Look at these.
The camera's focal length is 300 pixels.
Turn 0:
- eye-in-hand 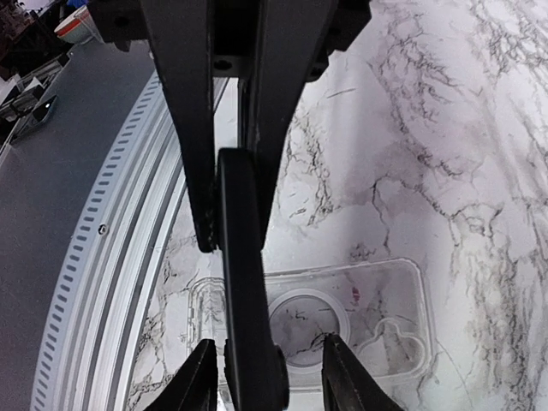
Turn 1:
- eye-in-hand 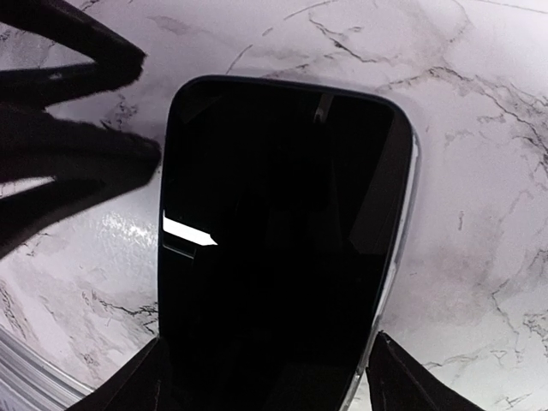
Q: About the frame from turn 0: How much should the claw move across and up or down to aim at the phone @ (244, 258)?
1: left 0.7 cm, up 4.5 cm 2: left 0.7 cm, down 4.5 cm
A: 1
